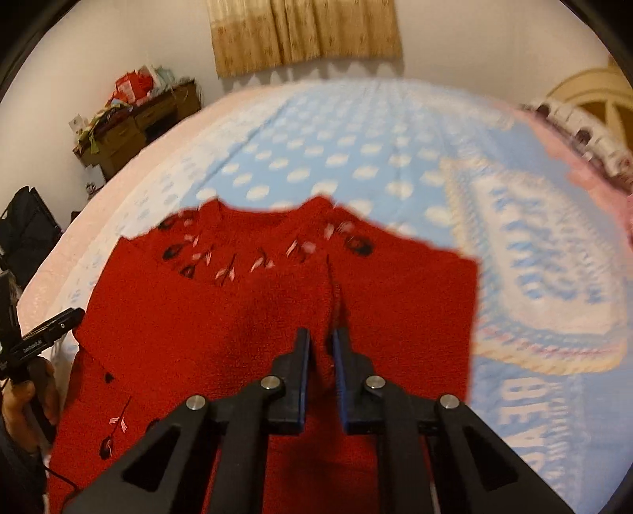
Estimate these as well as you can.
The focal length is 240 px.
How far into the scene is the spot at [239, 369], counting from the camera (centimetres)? 14.7 centimetres, roughly.
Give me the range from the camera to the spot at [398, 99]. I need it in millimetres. I'd estimate 524 millimetres.
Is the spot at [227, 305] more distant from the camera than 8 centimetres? Yes
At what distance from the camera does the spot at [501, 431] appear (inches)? About 4.0 inches from the camera.
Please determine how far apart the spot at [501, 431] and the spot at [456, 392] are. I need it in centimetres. Best guess: 5.1 centimetres.
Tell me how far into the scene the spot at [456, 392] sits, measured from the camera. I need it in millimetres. Maybe 122 millimetres.
